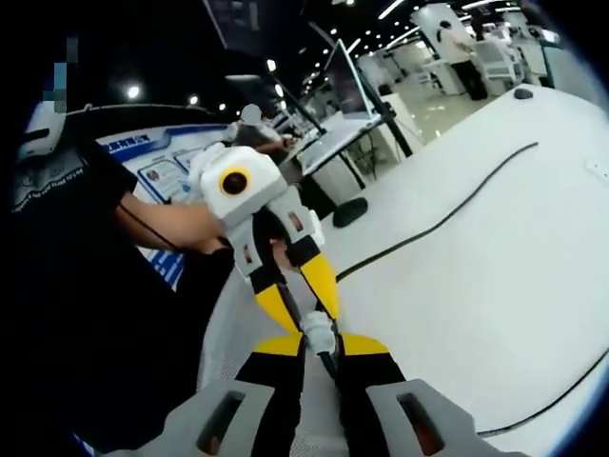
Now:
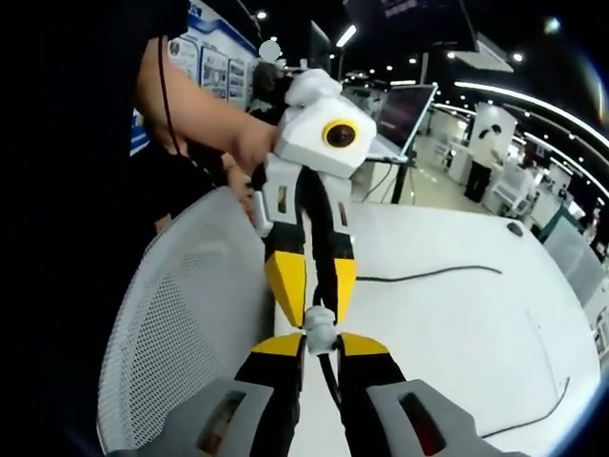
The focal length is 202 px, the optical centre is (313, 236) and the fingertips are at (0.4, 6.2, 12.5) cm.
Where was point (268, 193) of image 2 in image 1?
[238, 258]
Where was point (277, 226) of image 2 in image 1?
[252, 276]
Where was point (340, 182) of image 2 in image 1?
[283, 197]
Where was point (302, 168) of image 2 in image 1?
[253, 217]
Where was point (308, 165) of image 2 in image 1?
[252, 211]
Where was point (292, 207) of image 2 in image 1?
[255, 254]
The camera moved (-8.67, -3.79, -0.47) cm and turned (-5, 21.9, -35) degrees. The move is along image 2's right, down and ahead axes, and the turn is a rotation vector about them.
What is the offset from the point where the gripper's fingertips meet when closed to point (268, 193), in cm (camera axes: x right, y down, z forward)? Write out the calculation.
In image 1: (238, 258)
Lens distortion: small
With the camera's turn undone = (238, 258) rotated by (5, -21.9, 35) degrees = (141, 158)
Disparity in x = 141 - 268 = -127 px
Pixels from centre = 141 - 313 = -172 px
Depth = (focal length · move right - pixels from centre · move ahead) / disparity = (202 · (-8.67) - (-172) · (-0.47)) / (-127) = (-1751.34 - 80.84) / (-127) = -1832.18 / (-127) = 14.4 cm
Right of the camera ≈ -3.3 cm
Down from the camera ≈ -3.2 cm
Offset = (right, down, depth) - fingertips = (-3.3, -3.2, 14.4) - (0.4, 6.2, 12.5) = (-3.7, -9.4, 1.9) cm
Between the fingers? no
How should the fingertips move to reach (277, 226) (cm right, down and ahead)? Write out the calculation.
In image 1: (252, 276)
Lens distortion: small
With the camera's turn undone = (252, 276) rotated by (5, -21.9, 35) degrees = (147, 188)
Disparity in x = 147 - 277 = -130 px
Pixels from centre = 147 - 313 = -166 px
Depth = (focal length · move right - pixels from centre · move ahead) / disparity = (202 · (-8.67) - (-166) · (-0.47)) / (-130) = (-1751.34 - 78.02) / (-130) = -1829.36 / (-130) = 14.1 cm
Right of the camera = (x - centre x) · depth / focal length = (277 - 313) · 14.1 / 202 = -2.5 cm
Down from the camera = (y - centre y) · depth / focal length = (226 - 236) · 14.1 / 202 = -0.7 cm
Offset = (right, down, depth) - fingertips = (-2.5, -0.7, 14.1) - (0.4, 6.2, 12.5) = (-2.9, -6.9, 1.6) cm
Between the fingers? no
